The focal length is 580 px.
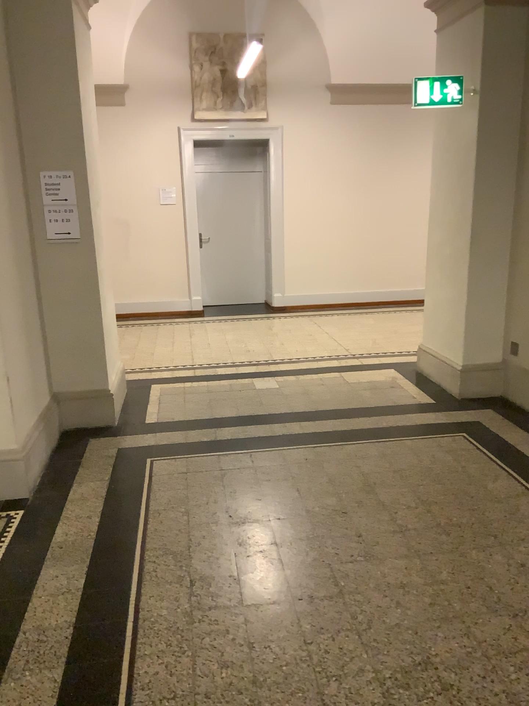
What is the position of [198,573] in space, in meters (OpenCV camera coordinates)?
(-0.28, 0.97, 2.49)

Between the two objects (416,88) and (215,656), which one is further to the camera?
(416,88)

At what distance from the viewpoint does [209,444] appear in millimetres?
3824

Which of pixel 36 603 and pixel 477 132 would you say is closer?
pixel 36 603

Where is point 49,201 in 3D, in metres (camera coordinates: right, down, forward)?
(-1.36, -0.91, 3.72)

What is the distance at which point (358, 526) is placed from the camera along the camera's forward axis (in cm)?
282

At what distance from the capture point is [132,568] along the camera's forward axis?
99.5 inches

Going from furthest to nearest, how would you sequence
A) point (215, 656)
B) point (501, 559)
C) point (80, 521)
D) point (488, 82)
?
point (488, 82) > point (80, 521) > point (501, 559) > point (215, 656)

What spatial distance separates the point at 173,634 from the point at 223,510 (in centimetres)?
89

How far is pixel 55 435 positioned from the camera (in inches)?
152

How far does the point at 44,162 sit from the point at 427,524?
307 centimetres

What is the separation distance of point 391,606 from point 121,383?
10.6ft

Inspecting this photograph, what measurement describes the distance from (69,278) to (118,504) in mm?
1633

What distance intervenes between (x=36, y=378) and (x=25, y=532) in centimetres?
107

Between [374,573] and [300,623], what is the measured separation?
0.43 m

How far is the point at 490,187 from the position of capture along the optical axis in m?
4.25

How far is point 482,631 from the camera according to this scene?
212cm

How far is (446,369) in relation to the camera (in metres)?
4.78

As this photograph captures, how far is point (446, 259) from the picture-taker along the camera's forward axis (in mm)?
4754

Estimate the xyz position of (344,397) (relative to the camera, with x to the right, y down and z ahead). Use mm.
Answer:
(639, 409, 4609)

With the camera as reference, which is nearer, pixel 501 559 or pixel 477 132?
pixel 501 559

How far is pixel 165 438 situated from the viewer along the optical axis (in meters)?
3.92

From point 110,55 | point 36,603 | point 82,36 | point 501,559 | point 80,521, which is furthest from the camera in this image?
point 110,55
